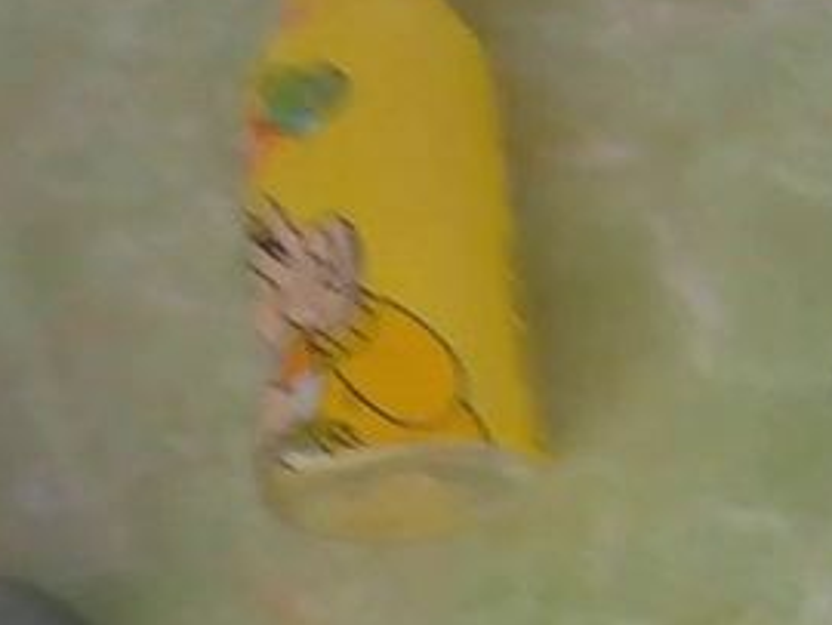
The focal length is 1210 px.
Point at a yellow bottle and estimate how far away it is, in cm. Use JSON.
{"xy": [399, 423], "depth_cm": 25.2}
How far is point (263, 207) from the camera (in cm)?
28.5
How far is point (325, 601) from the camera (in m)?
0.342
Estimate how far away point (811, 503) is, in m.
0.270
